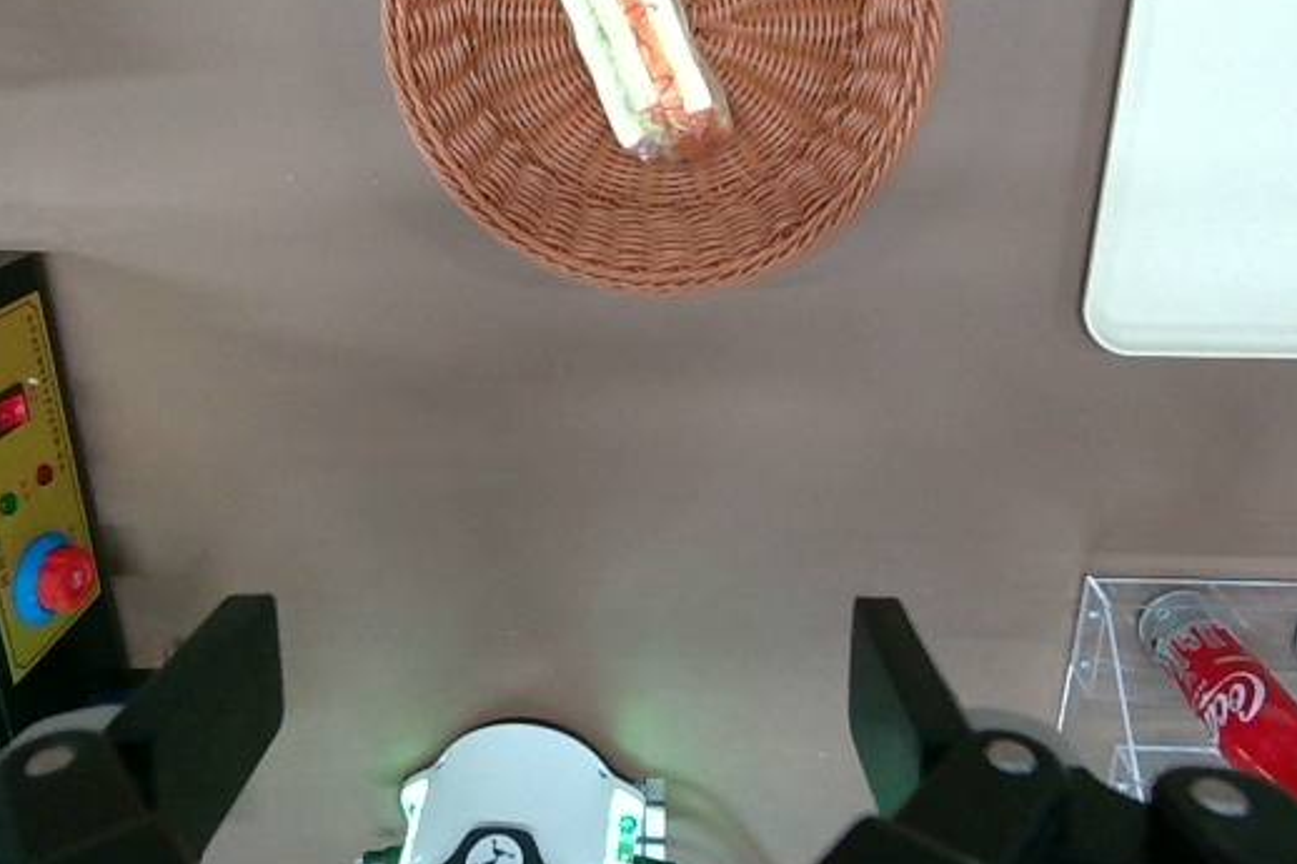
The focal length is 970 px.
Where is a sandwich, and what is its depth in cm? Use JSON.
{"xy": [634, 33], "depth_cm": 46.2}
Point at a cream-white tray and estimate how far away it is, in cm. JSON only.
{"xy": [1290, 138], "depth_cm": 55.7}
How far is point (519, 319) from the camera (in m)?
0.624
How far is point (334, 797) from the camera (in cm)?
76.9
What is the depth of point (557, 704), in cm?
72.6
